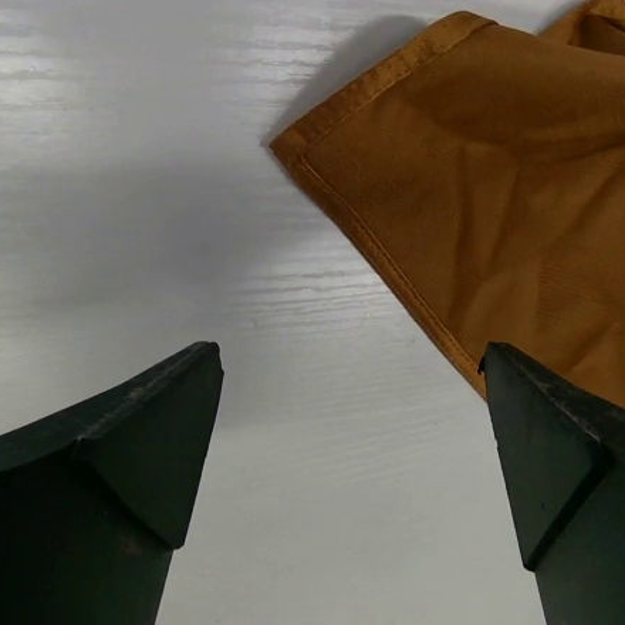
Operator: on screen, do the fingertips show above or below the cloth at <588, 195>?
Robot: In the 2D image, the fingertips are below the cloth at <588, 195>.
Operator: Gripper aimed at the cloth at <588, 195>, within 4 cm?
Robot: no
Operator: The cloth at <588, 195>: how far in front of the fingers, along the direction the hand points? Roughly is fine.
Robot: 0.09 m ahead.
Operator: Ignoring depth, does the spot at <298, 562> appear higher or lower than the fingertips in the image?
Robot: In the image, the spot at <298, 562> appears lower than the fingertips.
